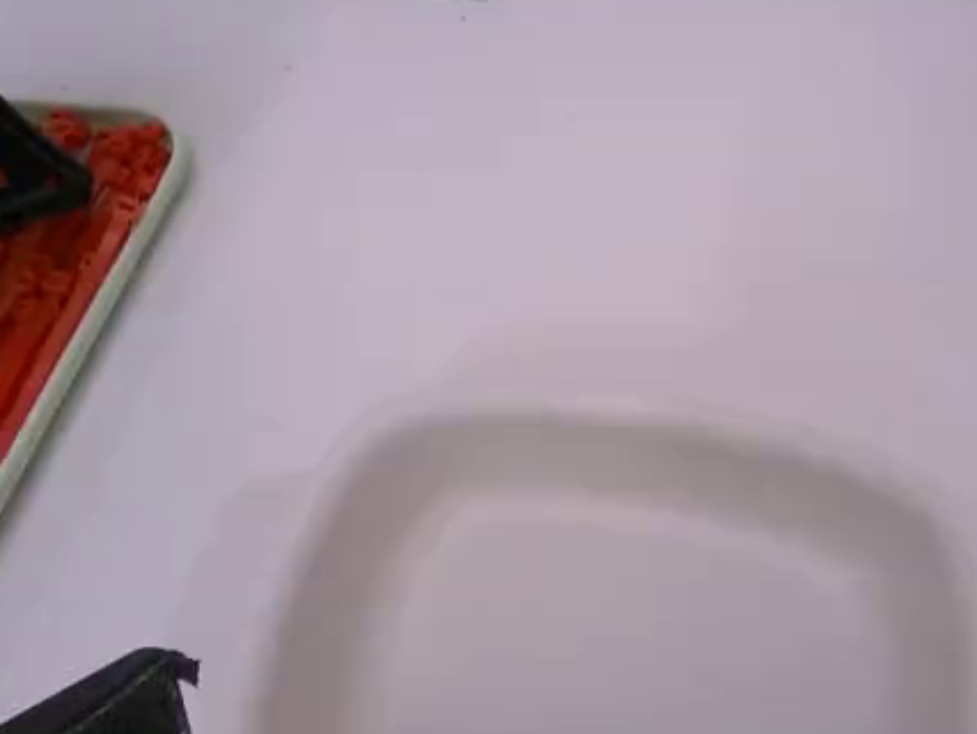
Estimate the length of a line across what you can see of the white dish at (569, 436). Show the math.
Actual span ≈ 18.6 cm
Opposite edges: (262, 659), (971, 659)
Span in pixels = 971 - 262 = 709 px
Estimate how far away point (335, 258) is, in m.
0.356
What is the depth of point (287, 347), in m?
0.335
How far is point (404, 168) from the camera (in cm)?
37.9
